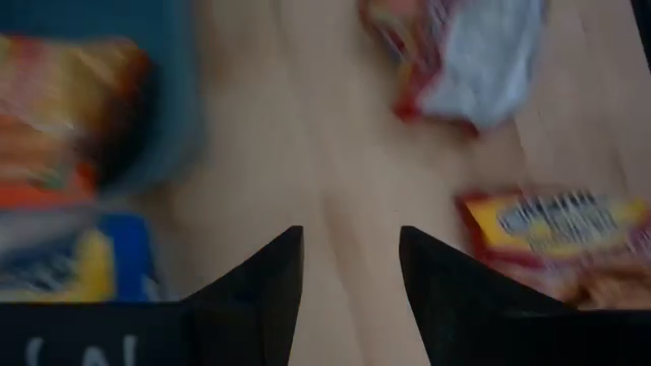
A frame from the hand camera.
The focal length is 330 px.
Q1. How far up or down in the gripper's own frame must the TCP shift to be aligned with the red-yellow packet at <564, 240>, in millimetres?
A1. In the gripper frame, the vertical correction needed to align with the red-yellow packet at <564, 240> is 59 mm down.

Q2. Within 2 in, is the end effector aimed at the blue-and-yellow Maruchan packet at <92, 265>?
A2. No

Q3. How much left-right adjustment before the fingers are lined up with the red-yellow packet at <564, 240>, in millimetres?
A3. 155 mm to the right to line up with the red-yellow packet at <564, 240>.

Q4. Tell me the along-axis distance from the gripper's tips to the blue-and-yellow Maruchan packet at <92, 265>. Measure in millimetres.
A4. About 25 mm, forward only.

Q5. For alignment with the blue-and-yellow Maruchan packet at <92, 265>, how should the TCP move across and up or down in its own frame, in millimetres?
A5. The sideways and vertical offset from the gripper's axis to the blue-and-yellow Maruchan packet at <92, 265> is 113 mm to the left and 26 mm down.

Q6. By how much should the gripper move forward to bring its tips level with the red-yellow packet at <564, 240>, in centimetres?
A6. Around 10.6 cm forward.

